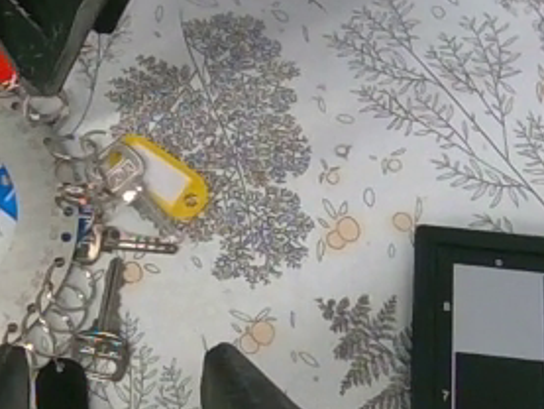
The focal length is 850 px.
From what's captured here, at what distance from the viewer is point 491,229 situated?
0.391m

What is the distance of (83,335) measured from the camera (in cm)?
34.7

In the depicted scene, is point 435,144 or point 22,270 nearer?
point 22,270

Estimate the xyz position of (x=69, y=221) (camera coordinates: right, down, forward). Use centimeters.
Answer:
(-8.8, 0.7, 35.9)

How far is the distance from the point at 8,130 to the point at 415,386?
20.3cm

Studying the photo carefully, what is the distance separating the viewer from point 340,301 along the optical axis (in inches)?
14.57

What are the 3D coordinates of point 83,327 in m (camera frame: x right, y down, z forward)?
(-0.080, 0.052, 0.350)

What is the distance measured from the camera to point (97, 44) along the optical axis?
0.397 metres

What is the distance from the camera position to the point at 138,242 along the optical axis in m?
0.365

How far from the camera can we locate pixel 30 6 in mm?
291

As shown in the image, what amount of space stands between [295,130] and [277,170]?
0.021 meters

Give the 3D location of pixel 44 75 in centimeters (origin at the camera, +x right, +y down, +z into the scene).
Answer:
(-8.8, -4.9, 31.8)

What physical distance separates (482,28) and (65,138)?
202 millimetres

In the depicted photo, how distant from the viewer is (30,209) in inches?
14.23

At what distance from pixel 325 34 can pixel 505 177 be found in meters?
0.104

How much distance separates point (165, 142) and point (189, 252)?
53mm

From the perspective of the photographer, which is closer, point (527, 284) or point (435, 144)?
point (527, 284)

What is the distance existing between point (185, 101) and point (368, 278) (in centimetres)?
11.4

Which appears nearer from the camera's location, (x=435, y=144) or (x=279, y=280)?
(x=279, y=280)

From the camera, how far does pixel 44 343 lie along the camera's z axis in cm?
34.5

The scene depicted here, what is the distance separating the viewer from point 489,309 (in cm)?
35.6
